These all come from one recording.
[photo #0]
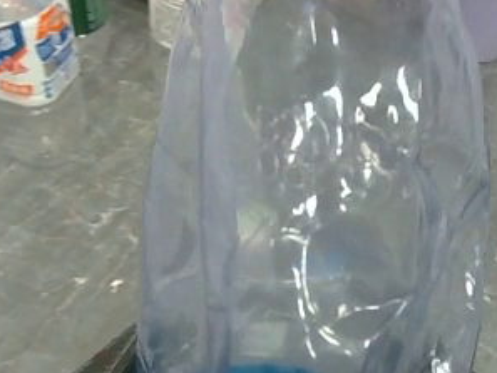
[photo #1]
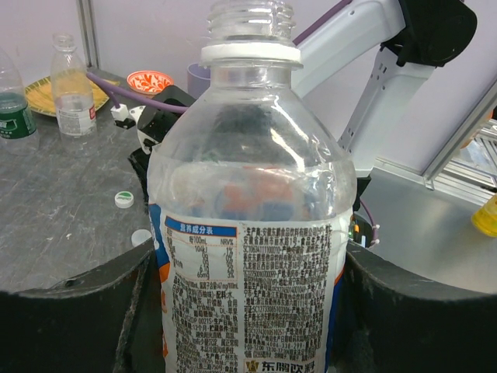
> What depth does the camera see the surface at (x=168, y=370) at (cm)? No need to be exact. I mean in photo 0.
8
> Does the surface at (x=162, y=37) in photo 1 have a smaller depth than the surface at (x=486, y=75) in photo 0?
No.
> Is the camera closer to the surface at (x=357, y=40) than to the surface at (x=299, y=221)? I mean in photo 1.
No.
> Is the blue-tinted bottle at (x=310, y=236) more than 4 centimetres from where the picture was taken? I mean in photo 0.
Yes.
